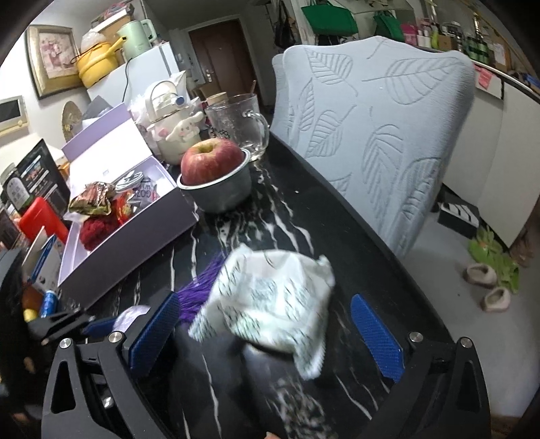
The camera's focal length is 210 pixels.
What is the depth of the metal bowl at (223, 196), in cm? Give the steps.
True size ≈ 7.6 cm
Edges: (190, 197), (250, 175)
Size in pixels = √((250 − 190)² + (197 − 175)²) = 64 px
Distance = focal length × true size ÷ size in pixels = 210 × 7.6 ÷ 64 = 24.9 cm
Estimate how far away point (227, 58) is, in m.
2.67
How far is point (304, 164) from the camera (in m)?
0.30
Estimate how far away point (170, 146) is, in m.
0.37
